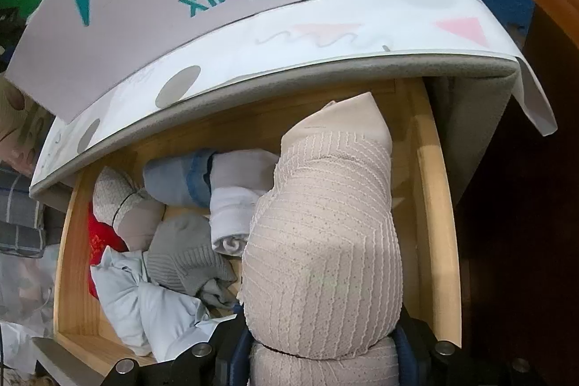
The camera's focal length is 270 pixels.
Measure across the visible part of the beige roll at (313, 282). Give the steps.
True size ≈ 5.5 cm
Edge pixels: (241, 281), (402, 284)
Apparent size = √((402 − 241)² + (284 − 281)²) = 161 px
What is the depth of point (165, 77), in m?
0.140
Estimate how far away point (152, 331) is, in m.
0.185
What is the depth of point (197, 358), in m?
0.071
